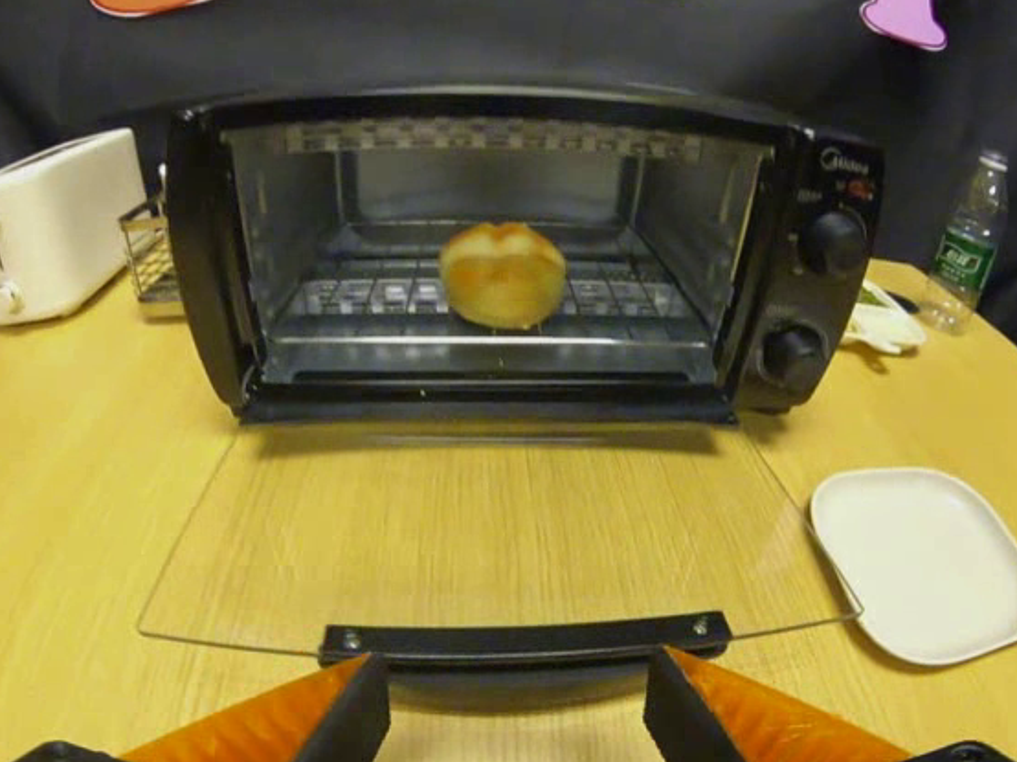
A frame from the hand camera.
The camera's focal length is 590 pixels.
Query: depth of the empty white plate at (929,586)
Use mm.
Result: 231 mm.
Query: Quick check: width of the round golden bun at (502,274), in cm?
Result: 6.4 cm.
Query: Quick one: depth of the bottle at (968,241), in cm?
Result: 39.6 cm.
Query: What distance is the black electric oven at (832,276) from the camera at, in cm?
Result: 25.1 cm.
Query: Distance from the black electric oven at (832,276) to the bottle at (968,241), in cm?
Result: 30.3 cm.
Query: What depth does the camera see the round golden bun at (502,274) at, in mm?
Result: 284 mm.
